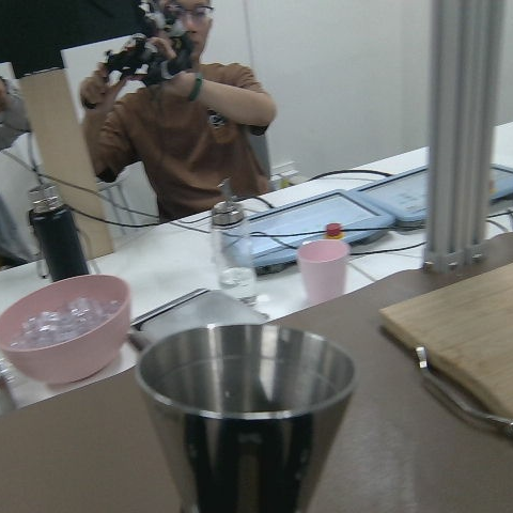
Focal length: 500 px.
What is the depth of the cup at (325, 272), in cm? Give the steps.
Actual size ~ 6.4 cm
Edge pixels: (300, 272), (345, 272)
Apparent size = 345 - 300 = 45 px
Depth = focal length * actual size / apparent size = 500 * 6.4 / 45 = 71.1 cm
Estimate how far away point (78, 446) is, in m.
0.442
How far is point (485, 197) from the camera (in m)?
0.546
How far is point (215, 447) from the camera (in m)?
0.178
